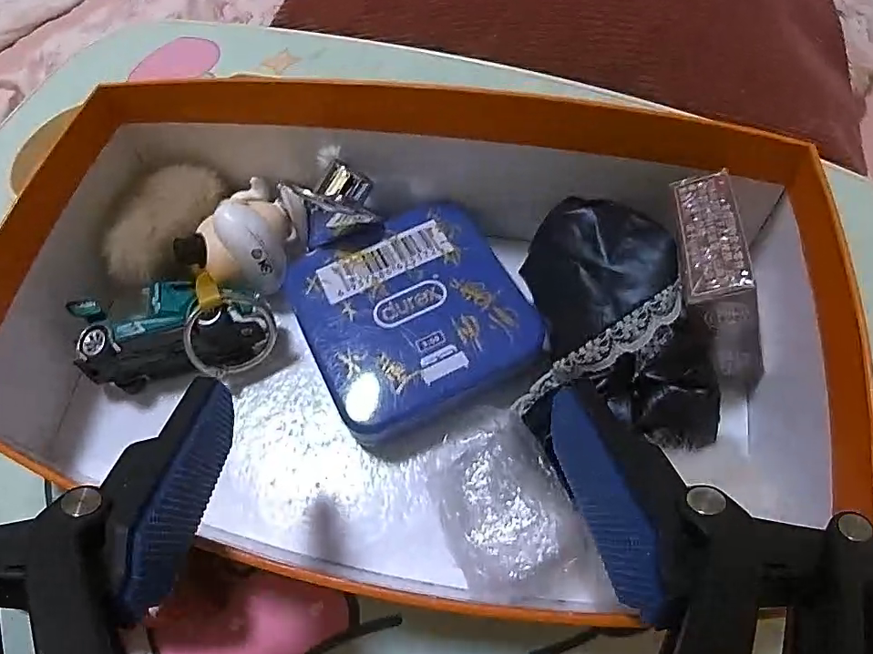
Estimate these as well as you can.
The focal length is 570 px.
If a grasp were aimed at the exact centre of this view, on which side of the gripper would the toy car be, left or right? Left.
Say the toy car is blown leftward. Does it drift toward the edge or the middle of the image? The edge.
